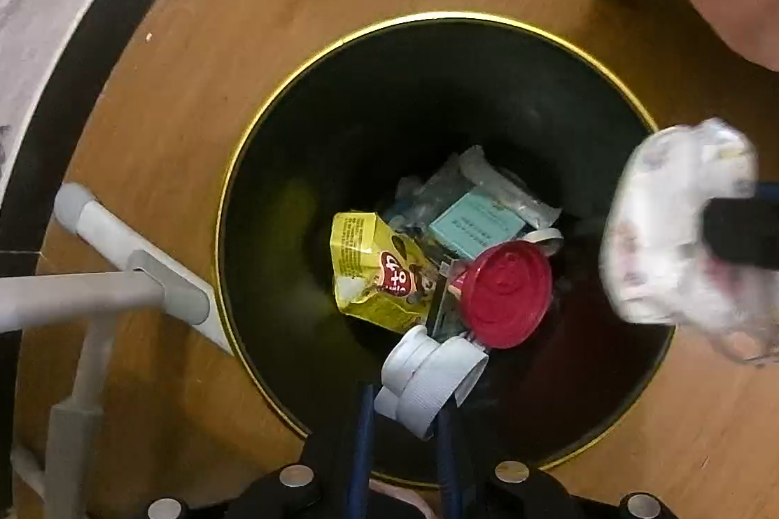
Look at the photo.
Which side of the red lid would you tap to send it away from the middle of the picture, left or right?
left
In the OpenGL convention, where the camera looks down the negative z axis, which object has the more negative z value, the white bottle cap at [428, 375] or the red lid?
the red lid
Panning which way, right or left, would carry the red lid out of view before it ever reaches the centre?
left
